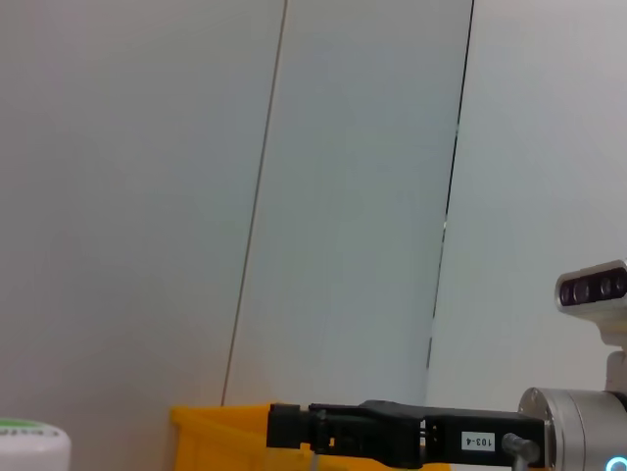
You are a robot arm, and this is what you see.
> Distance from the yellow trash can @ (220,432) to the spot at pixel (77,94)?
Between the spot at pixel (77,94) and the yellow trash can @ (220,432), the distance is 27.4 cm.
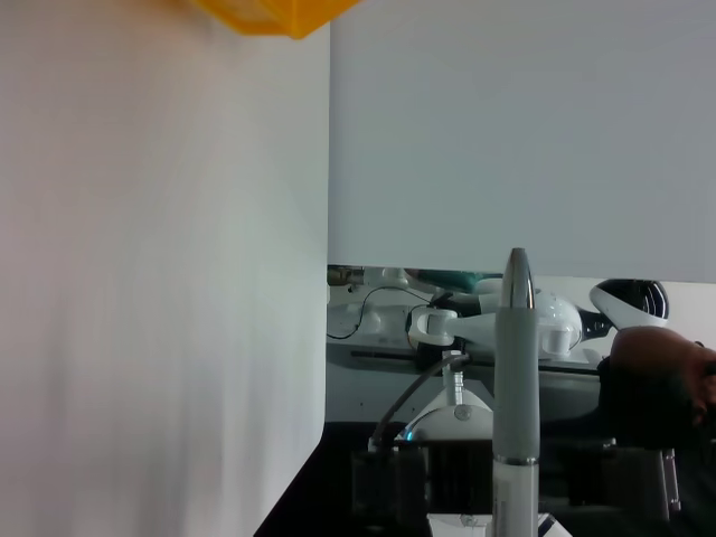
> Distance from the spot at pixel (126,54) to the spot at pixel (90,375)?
Between the spot at pixel (90,375) and the spot at pixel (126,54), the distance is 16.0 cm.
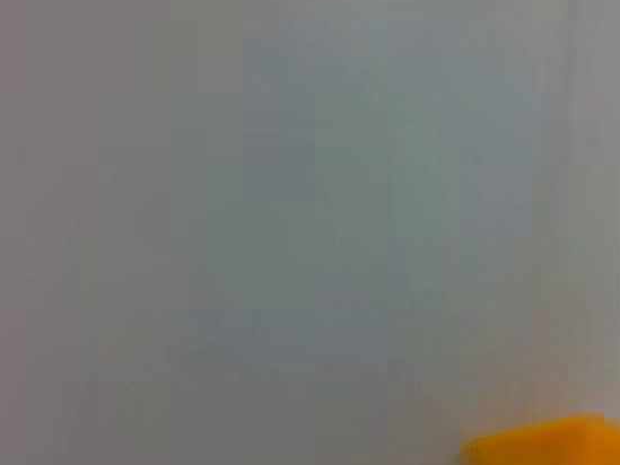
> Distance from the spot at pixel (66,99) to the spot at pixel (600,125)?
Between the spot at pixel (600,125) and the spot at pixel (66,99), the distance is 38.0 cm.
